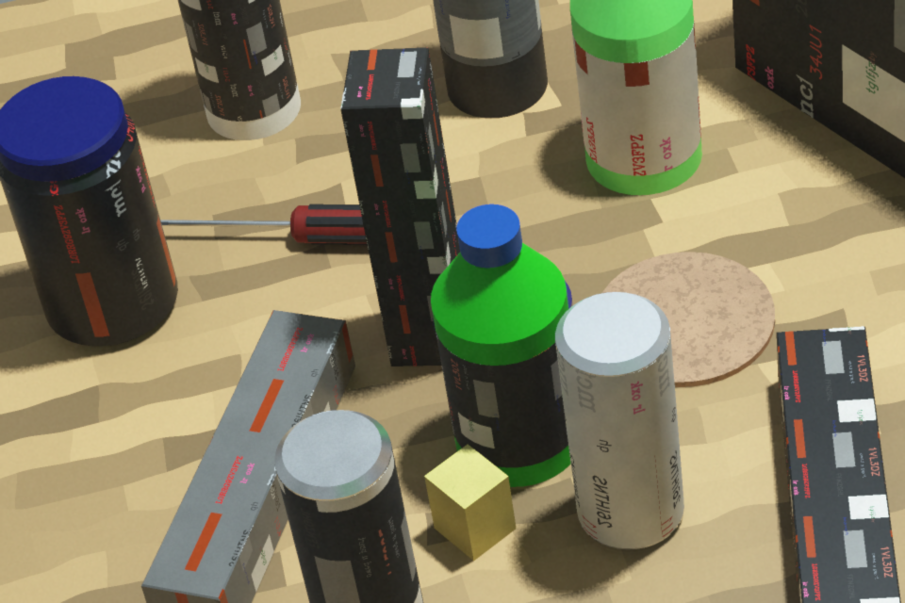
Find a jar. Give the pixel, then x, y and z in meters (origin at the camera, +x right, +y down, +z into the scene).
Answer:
[85, 211], at (-0.189, -0.046, 1.307)

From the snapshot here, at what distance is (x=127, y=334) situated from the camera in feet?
4.505

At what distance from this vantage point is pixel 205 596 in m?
1.206

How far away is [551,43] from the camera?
1520 mm

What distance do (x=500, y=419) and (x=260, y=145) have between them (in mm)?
315

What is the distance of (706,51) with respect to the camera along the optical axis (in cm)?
149.8

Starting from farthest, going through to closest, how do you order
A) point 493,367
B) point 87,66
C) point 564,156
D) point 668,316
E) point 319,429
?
point 87,66 → point 564,156 → point 668,316 → point 493,367 → point 319,429

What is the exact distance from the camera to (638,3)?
1.333m

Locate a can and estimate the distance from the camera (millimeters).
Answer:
[621, 418], 1169 millimeters

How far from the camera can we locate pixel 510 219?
1.196 m

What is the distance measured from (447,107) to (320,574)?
0.411 m

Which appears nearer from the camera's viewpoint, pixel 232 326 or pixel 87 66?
pixel 232 326

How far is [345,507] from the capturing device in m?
1.121

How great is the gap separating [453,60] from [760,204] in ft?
0.650

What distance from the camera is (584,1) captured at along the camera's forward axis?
1.349 m

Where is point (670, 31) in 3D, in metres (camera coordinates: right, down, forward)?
(0.116, -0.143, 1.342)

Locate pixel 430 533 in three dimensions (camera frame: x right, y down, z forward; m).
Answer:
(-0.011, 0.116, 1.265)

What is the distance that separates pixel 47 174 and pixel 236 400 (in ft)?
0.492

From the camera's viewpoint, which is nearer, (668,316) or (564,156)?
(668,316)
